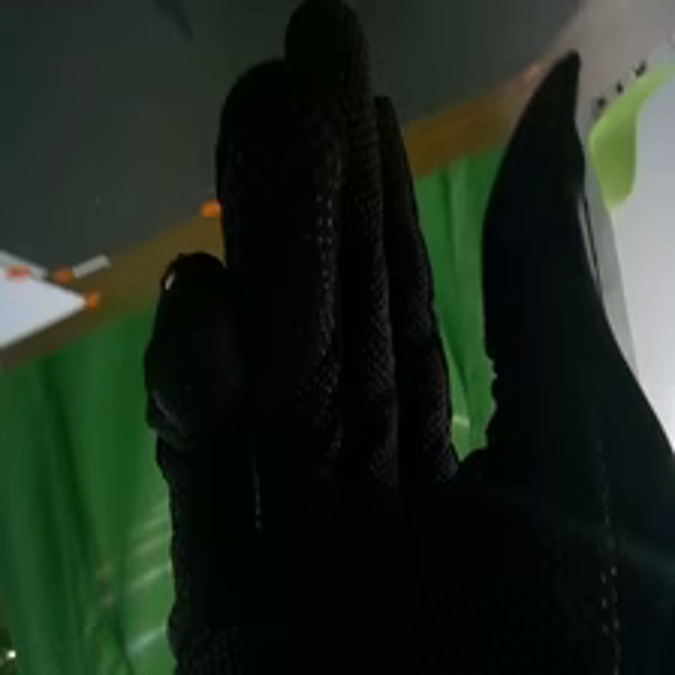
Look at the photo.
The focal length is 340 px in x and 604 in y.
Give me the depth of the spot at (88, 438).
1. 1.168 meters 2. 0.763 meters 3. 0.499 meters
1. 1.168 meters

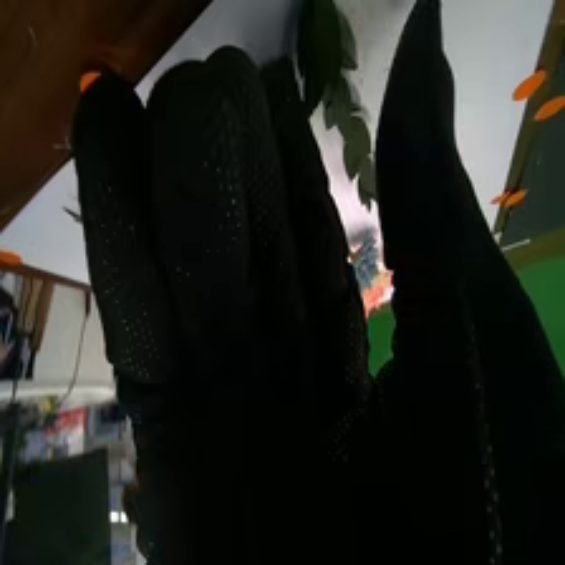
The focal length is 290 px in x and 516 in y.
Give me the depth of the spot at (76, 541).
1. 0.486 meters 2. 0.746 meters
2. 0.746 meters

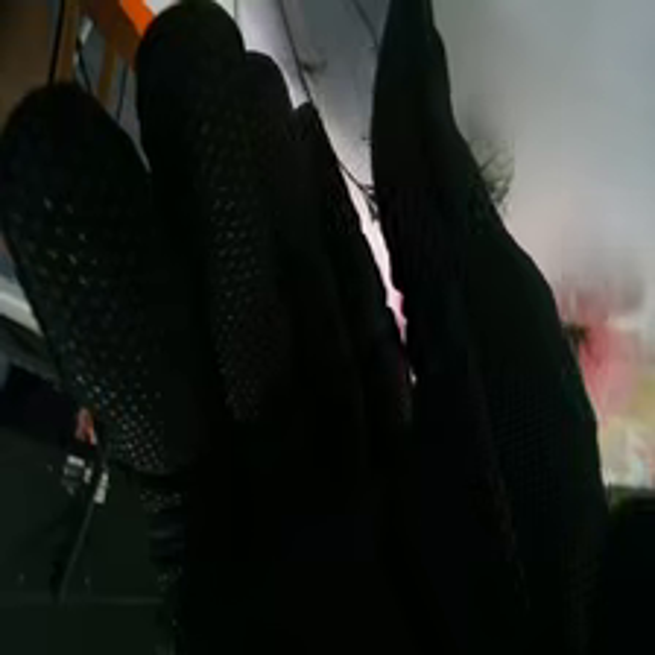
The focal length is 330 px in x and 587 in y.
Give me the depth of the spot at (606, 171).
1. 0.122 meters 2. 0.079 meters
1. 0.122 meters

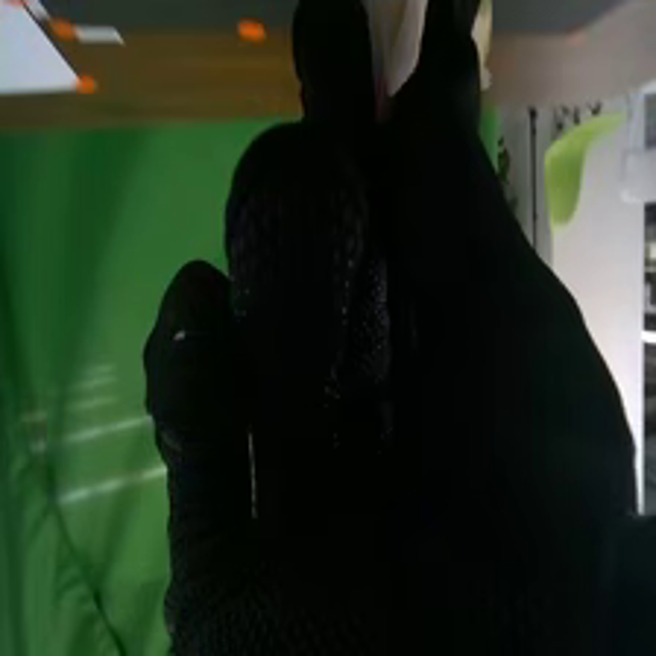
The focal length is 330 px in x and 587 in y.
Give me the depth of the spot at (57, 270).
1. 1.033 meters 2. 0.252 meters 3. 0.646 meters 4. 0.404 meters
1. 1.033 meters

